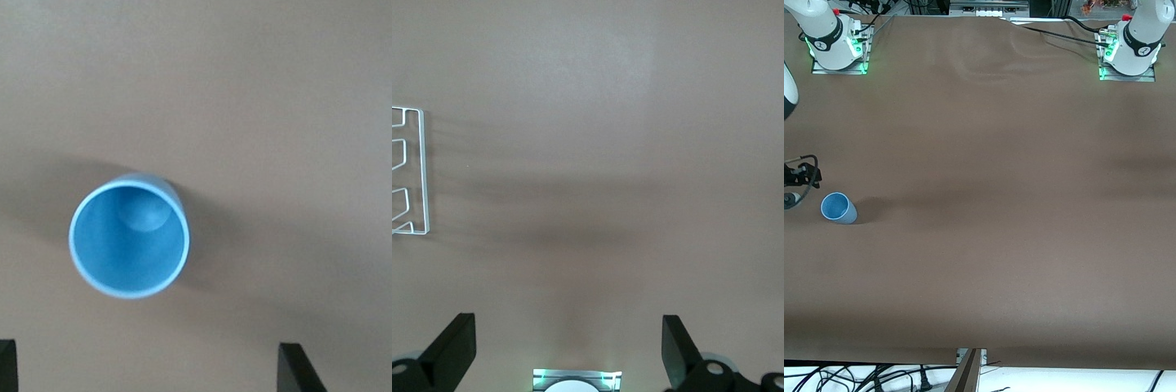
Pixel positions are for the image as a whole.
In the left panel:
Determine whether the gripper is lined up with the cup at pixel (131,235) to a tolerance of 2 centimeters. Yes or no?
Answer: No
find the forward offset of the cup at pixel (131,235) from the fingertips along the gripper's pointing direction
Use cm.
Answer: 22.7 centimeters
